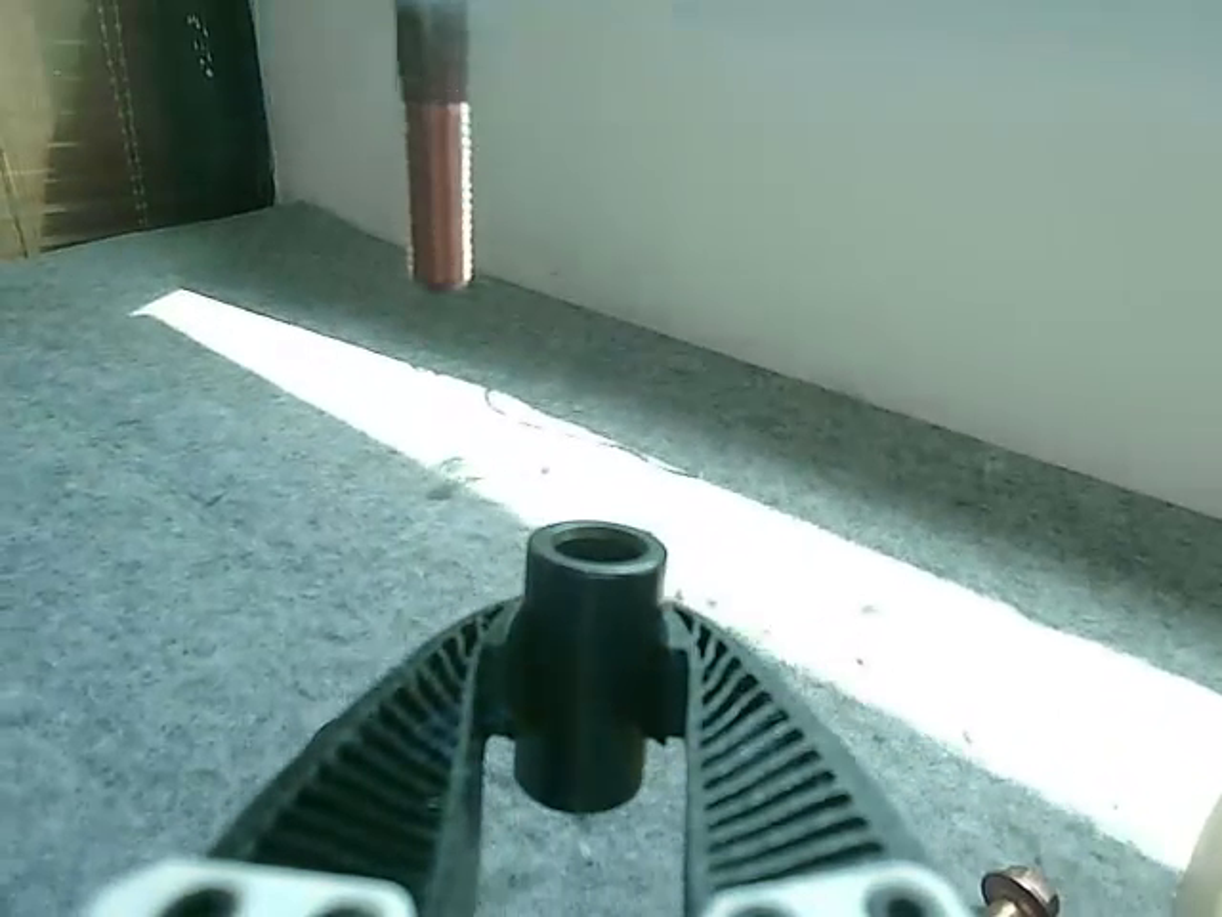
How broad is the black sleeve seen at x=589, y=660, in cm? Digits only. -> 2.3
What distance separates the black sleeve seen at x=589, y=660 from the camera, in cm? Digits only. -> 10.9
